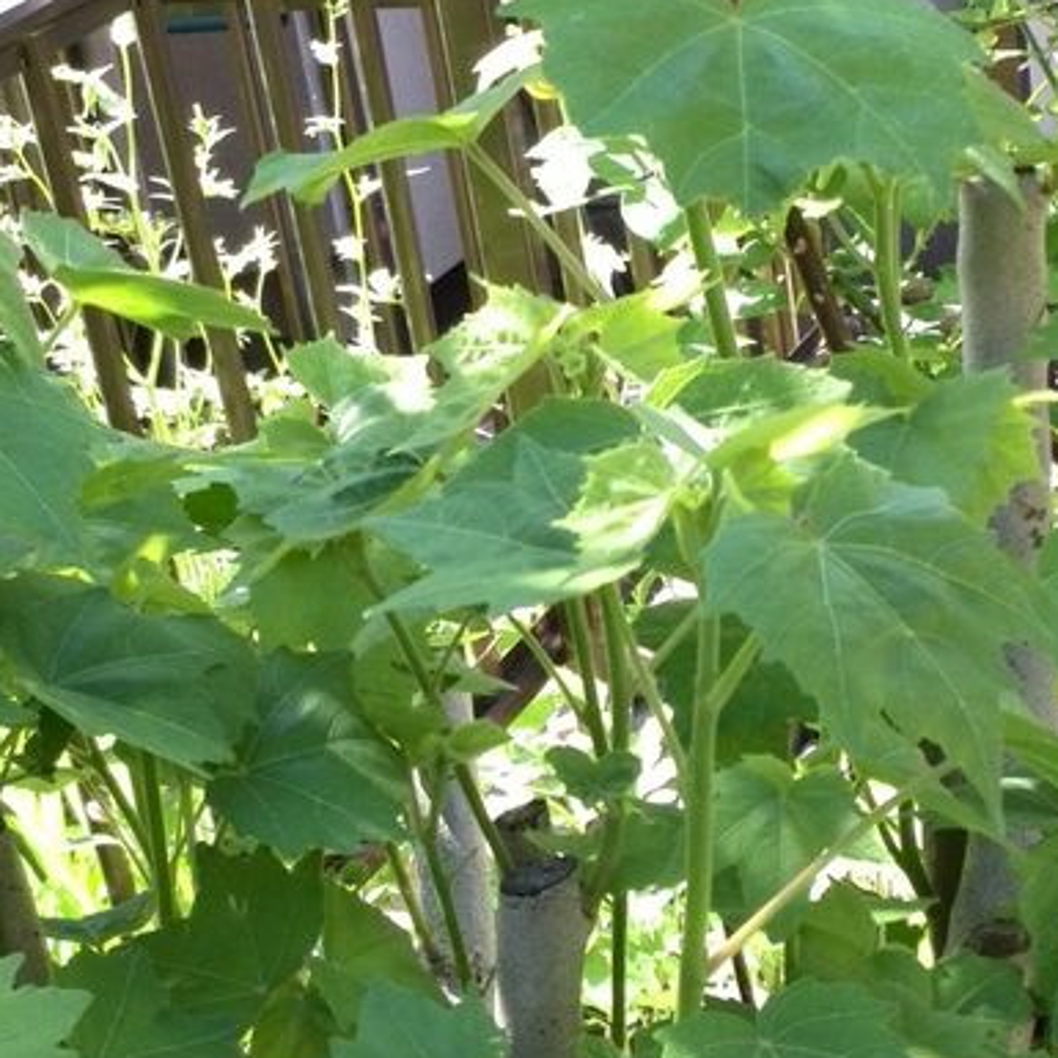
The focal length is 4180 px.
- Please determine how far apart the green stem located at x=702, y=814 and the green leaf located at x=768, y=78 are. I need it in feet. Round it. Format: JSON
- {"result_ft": 1}
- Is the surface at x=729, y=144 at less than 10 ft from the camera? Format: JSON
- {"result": true}
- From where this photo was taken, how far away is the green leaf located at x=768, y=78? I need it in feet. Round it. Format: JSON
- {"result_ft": 5}
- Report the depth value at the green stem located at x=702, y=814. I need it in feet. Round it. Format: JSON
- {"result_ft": 5}
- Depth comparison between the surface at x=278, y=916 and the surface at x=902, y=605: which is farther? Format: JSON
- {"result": "surface at x=278, y=916"}
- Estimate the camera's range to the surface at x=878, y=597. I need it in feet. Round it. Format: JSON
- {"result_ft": 5}
